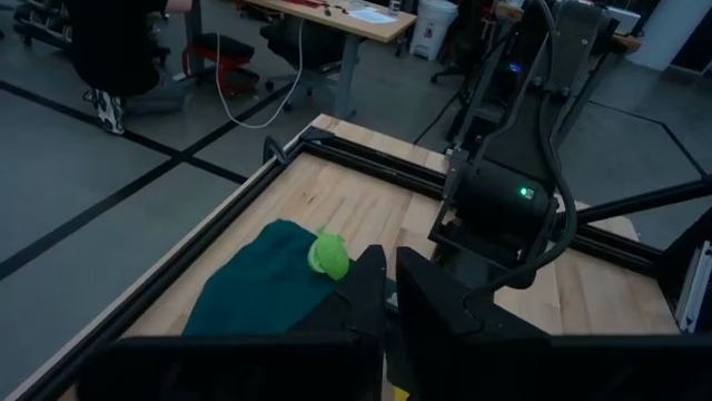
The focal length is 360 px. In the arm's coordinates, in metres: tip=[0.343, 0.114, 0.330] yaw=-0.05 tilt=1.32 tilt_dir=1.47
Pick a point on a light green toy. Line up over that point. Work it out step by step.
Light green toy: at (327, 257)
Where the gripper would land: below the image
Error right in the image ≈ 0.000 m
Error up in the image ≈ 0.295 m
Image right, in the arm's axes = (cos(yaw), sin(yaw)) = (cos(-0.05), sin(-0.05)) = (0.999, -0.050)
Image up, in the arm's axes = (-sin(yaw), cos(yaw)) = (0.050, 0.999)
Move = error right · image right + error up · image up = 0.000 · (0.999, -0.050) + 0.295 · (0.050, 0.999) = (0.015, 0.295) m
Target = tip + move = (0.343, 0.114) + (0.015, 0.295) = (0.358, 0.409) m
Length of the move = √(0.015² + 0.295²) = 0.295 m
Already lined up (within 0.02 m)? 0.295 ≥ 0.02, so no
